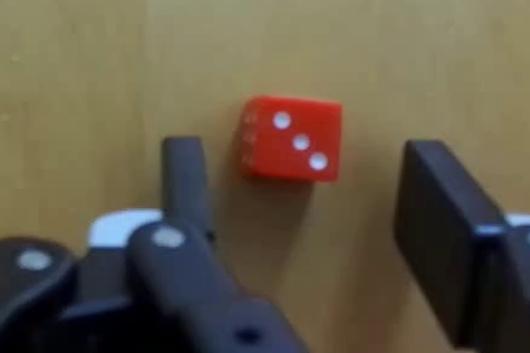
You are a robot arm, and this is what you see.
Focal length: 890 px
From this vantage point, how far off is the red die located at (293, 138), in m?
It's roughly 0.164 m from the lens.
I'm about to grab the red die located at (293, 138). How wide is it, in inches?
roughly 0.7 in
